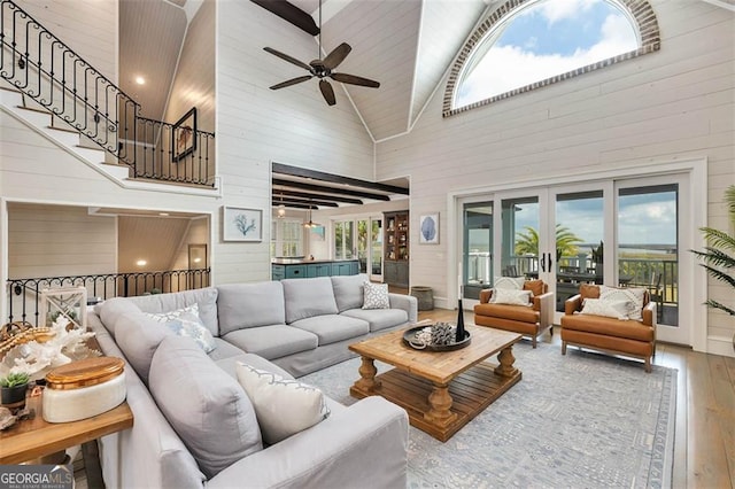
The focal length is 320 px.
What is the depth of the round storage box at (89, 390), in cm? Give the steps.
Edge pixels: (41, 398), (126, 381)
True size ≈ 30.1 cm
Apparent size = sqrt((126 - 41)^2 + (398 - 381)^2) = 87 px
Distance = focal length * true size / apparent size = 320 * 30.1 / 87 = 110.7 cm
